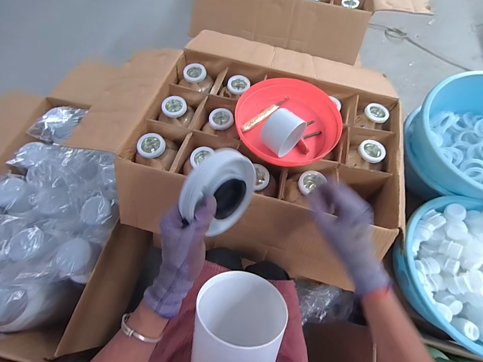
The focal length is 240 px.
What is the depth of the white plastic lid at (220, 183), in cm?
34.3
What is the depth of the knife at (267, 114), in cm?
57.1
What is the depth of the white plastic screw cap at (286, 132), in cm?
50.1
